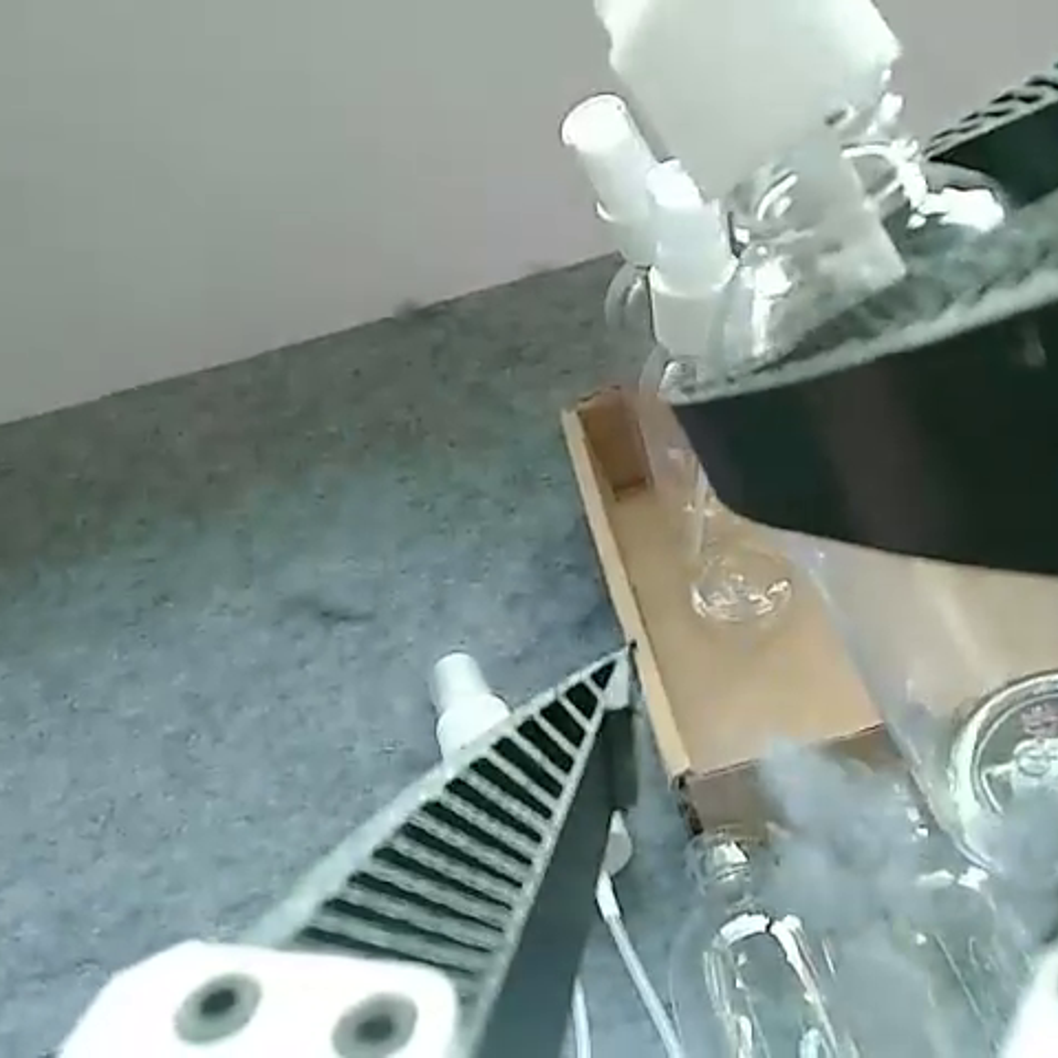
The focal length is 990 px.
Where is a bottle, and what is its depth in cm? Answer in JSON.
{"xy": [616, 159], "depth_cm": 24.1}
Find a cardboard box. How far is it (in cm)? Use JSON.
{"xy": [724, 693], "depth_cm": 29.0}
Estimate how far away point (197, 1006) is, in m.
0.074
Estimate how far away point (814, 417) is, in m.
0.080
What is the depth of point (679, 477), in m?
0.275
